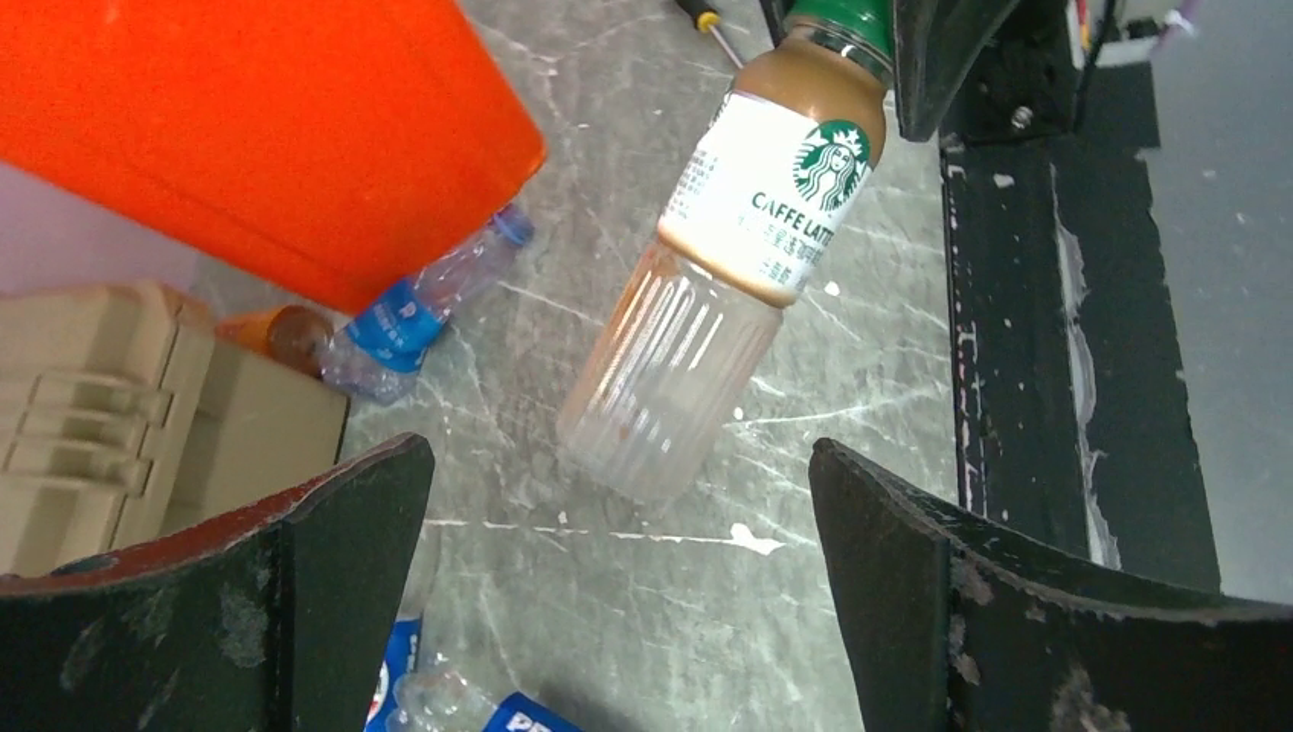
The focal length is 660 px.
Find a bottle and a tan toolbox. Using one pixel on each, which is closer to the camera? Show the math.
Bottle: at (792, 144), depth ≈ 18.2 cm
Tan toolbox: at (159, 426), depth ≈ 37.0 cm
Compare the depths: 18.2 < 37.0
Closer to the camera: bottle
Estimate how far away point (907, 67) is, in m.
0.181
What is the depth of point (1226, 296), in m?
0.371
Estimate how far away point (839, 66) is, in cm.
18.3
